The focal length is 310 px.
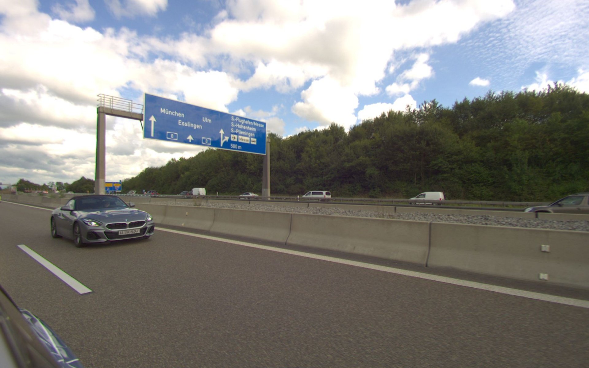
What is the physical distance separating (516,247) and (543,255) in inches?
13.3

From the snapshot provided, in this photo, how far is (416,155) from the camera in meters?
48.2

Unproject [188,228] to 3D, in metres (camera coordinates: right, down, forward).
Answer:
(-3.66, 1.58, 11.03)

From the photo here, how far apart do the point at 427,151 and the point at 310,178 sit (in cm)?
2412

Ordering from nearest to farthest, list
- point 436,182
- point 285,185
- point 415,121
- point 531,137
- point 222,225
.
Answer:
point 222,225 → point 531,137 → point 436,182 → point 415,121 → point 285,185

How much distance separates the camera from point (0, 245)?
8.57m

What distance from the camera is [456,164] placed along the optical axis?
47.4 meters

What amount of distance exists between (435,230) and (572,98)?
51.0 m

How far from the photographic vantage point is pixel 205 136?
31725 millimetres

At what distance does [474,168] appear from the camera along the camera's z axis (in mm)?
43082

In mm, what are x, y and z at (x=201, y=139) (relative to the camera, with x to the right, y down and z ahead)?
(-9064, -4368, 31378)

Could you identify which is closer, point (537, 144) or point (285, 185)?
point (537, 144)

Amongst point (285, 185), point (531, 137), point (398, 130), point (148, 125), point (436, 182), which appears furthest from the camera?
point (285, 185)

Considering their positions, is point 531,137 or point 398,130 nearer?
point 531,137

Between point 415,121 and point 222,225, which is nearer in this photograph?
point 222,225

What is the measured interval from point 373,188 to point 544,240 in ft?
158

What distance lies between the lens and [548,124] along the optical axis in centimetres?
4204

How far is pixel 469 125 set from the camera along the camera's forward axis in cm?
5012

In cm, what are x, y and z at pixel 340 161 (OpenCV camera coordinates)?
(999, -407, 6083)

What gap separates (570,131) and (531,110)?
9533 mm

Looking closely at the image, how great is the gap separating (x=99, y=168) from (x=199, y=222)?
60.4ft

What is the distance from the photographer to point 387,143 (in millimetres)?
52682

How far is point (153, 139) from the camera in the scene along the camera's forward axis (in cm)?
2768
